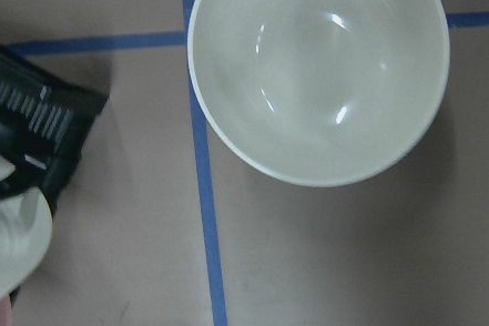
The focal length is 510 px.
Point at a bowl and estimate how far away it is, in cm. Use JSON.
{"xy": [319, 31], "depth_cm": 35.6}
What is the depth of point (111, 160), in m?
0.37
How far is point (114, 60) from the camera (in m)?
0.36
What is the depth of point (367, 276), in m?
0.38
